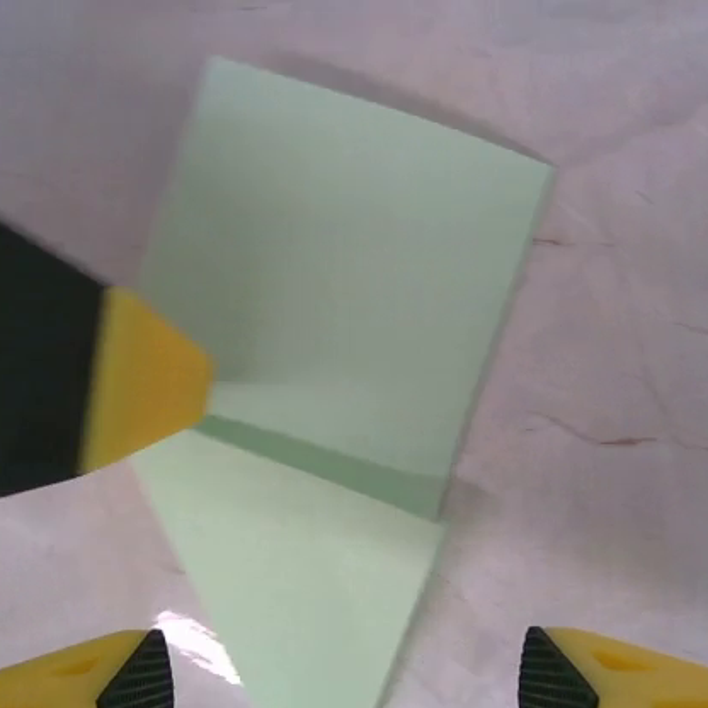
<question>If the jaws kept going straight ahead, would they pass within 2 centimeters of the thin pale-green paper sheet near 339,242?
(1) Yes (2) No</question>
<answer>2</answer>
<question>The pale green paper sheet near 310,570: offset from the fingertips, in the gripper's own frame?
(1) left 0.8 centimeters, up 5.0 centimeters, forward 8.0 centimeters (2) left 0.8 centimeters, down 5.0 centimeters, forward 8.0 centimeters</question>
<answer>2</answer>
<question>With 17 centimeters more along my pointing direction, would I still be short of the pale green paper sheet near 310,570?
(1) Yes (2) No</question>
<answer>2</answer>
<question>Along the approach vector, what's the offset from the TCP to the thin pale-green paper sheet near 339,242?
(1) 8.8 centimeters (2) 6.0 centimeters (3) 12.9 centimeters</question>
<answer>3</answer>
